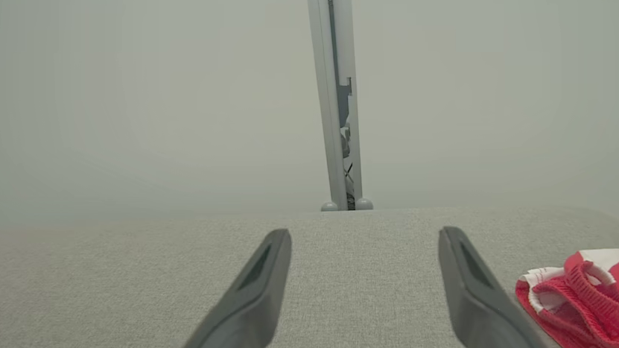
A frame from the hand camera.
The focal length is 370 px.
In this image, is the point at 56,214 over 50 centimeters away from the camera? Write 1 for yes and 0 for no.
1
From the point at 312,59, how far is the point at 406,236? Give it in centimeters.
42.4
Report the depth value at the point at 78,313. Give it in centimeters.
35.5
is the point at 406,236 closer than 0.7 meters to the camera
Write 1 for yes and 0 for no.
1
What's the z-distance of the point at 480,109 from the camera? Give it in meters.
0.696
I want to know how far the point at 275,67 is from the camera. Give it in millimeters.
726
